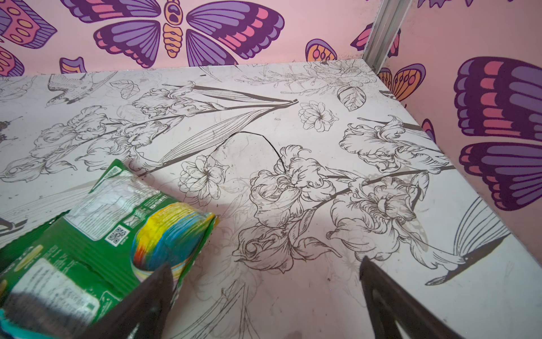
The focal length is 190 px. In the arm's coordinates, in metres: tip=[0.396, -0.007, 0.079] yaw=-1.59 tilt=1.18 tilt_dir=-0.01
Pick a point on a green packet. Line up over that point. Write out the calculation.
Green packet: pixel (96, 250)
Where the gripper would land: (263, 298)
Gap right in the picture ≈ -0.117 m
Gap up in the picture ≈ 0.022 m
Picture right, in the arm's axes = (cos(yaw), sin(yaw)) = (cos(-1.59), sin(-1.59)) = (-0.019, -1.000)
Picture up, in the arm's axes = (-sin(yaw), cos(yaw)) = (1.000, -0.019)
Move = gap right × picture right + gap up × picture up = -0.117 × (-0.019, -1.000) + 0.022 × (1.000, -0.019) = (0.024, 0.117) m
Goal = tip + move = (0.396, -0.007) + (0.024, 0.117) = (0.420, 0.110) m
Length of the move = √(0.024² + 0.117²) = 0.119 m
Lined up already (within 0.02 m)? 0.119 ≥ 0.02, so no
